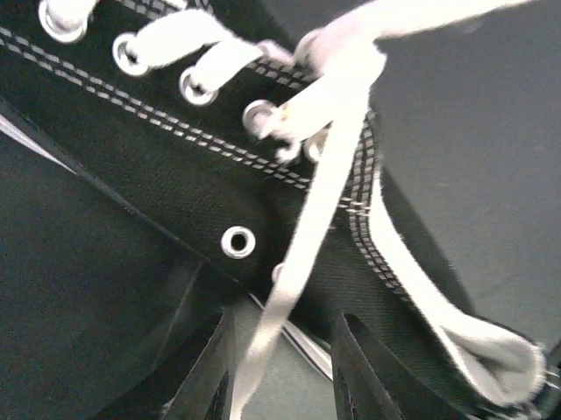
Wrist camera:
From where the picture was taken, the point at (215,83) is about 8.1 centimeters away.
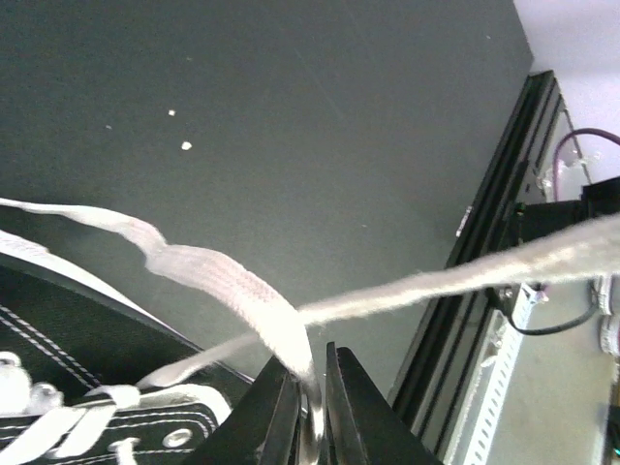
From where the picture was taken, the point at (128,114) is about 17.5 centimeters away.
